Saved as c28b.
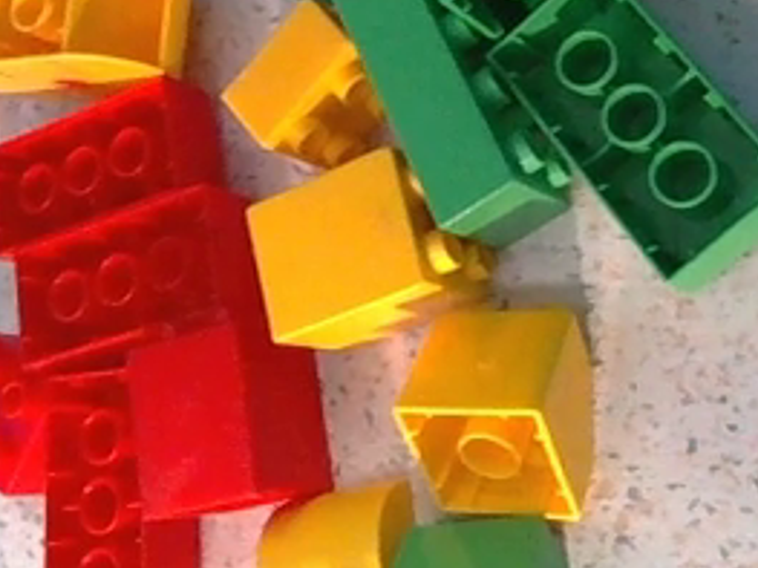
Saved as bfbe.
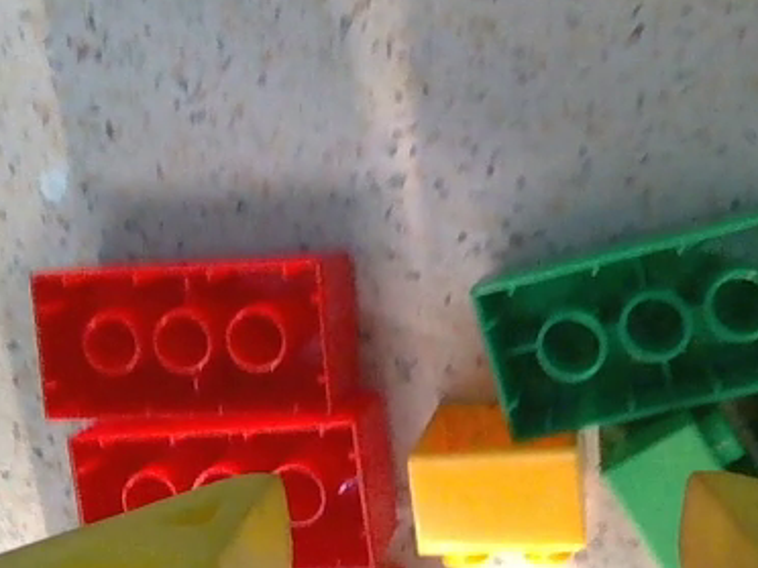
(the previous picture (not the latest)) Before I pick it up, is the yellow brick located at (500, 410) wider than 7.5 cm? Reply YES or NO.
NO.

